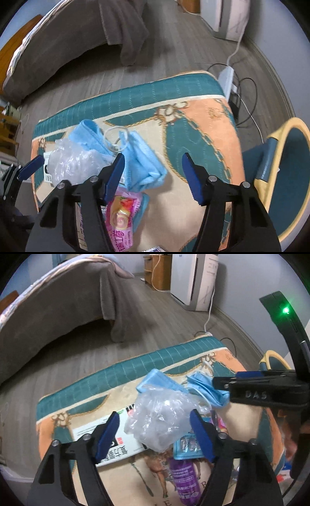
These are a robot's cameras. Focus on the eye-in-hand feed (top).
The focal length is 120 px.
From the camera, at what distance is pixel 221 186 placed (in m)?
0.064

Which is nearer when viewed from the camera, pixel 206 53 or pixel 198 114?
pixel 198 114

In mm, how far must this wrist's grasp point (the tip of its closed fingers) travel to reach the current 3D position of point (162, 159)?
34

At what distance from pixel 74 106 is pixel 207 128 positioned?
0.262 metres

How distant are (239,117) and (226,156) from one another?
0.355 m

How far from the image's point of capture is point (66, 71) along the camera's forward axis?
710mm

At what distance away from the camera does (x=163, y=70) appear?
20.49 inches

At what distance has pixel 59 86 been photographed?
0.663 metres

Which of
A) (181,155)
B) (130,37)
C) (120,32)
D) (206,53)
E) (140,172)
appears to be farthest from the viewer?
(206,53)

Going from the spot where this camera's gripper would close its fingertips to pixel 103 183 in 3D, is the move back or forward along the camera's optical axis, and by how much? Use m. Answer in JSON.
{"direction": "back", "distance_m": 0.058}

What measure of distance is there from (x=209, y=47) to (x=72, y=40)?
78.0 cm

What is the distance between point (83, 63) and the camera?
2.247 ft

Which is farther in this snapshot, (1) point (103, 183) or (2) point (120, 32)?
(2) point (120, 32)

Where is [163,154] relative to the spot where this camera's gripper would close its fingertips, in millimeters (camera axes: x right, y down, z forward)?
(12, 1, 32)

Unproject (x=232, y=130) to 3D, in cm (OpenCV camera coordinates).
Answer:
(12.0, 0.5, 15.2)

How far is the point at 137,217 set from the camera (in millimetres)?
125

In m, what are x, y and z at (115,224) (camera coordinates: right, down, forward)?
(-0.049, 0.127, 0.110)

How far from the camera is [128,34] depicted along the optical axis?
0.442 metres

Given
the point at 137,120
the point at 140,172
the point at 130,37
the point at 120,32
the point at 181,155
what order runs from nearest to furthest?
1. the point at 140,172
2. the point at 181,155
3. the point at 137,120
4. the point at 120,32
5. the point at 130,37

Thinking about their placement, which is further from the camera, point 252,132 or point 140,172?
point 252,132

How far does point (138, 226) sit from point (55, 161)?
0.495 ft

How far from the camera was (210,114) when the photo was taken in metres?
0.164

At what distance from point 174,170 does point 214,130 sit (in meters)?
0.081

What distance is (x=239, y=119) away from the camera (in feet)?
1.264

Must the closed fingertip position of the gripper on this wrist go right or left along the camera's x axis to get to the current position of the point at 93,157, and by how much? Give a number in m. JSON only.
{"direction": "left", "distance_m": 0.078}

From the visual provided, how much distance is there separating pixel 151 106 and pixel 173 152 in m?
0.076

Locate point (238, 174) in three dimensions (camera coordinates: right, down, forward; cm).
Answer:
(12.0, 6.8, 12.8)
